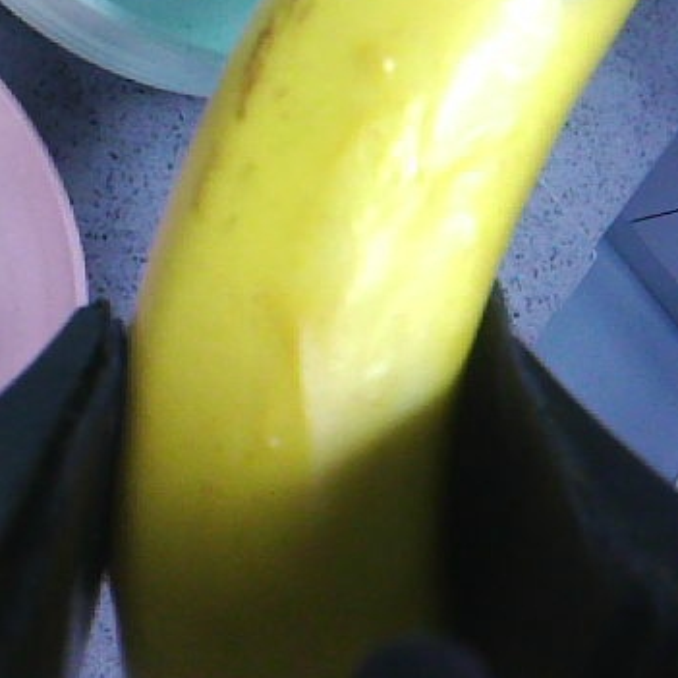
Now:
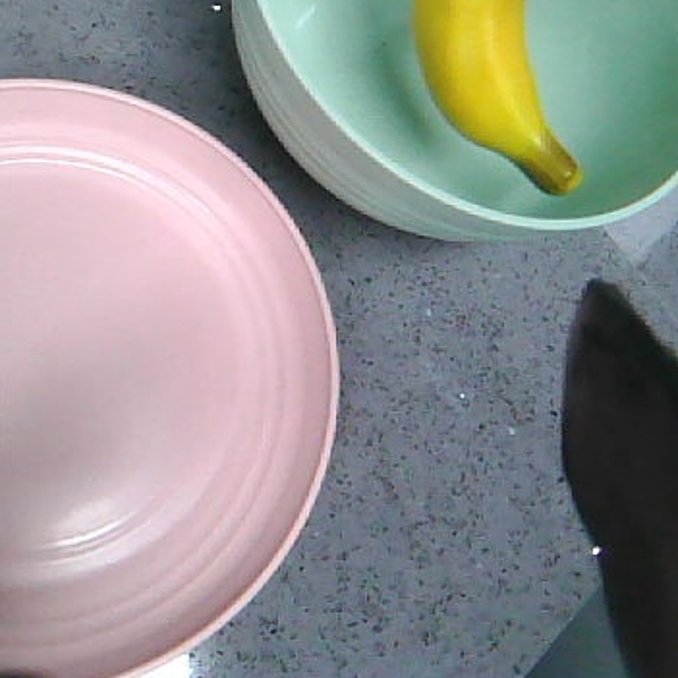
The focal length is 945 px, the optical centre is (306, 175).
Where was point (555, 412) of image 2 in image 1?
hidden
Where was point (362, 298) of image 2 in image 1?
[128, 177]
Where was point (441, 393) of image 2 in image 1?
hidden
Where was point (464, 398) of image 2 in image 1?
hidden
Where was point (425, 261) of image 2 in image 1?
hidden
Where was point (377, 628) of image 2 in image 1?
hidden
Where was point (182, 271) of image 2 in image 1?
out of view
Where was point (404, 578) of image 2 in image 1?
hidden
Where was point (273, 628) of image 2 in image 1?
hidden
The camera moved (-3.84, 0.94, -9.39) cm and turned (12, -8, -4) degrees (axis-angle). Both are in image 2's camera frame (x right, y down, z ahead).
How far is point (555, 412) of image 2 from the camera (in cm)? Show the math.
In image 1: hidden, so can't triangulate
Estimated depth: about 39.4 cm
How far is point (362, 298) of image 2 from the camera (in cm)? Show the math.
In image 1: (128, 177)
Lens distortion: small
Without the rotation = (128, 177) rotated by (-12, 8, 4) degrees = (253, 368)
Disparity in x = 253 - 362 = -109 px
Pixels from centre = 253 - 306 = -53 px
Depth = (focal length * move right - pixels from centre * move ahead) / disparity = (945 * (-3.84) - (-53) * (-9.39)) / (-109) = (-3628.8 - 497.67) / (-109) = -4126.47 / (-109) = 37.9 cm
